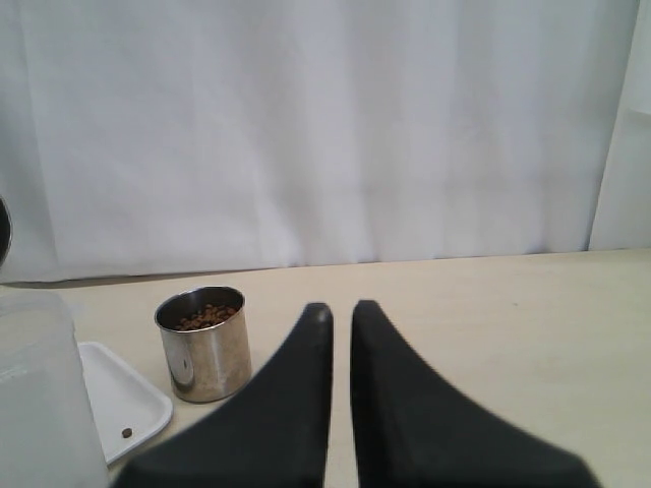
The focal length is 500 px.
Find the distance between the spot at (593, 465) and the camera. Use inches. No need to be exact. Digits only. 15
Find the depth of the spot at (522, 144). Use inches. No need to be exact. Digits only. 27
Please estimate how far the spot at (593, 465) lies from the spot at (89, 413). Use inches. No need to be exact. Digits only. 14
